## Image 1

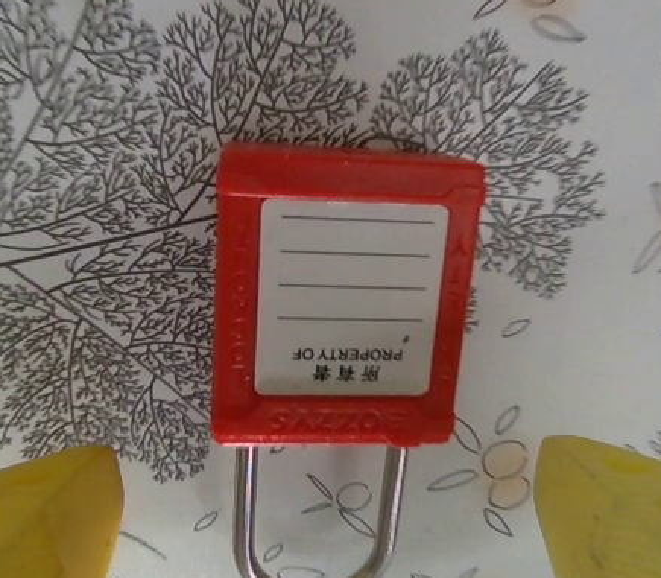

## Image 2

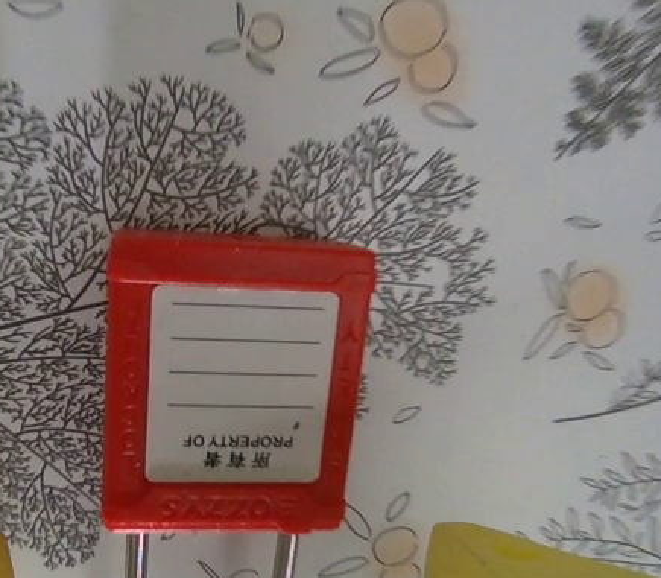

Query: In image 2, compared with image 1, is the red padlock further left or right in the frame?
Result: left
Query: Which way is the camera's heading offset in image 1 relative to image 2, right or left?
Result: left
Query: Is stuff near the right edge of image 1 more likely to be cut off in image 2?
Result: no
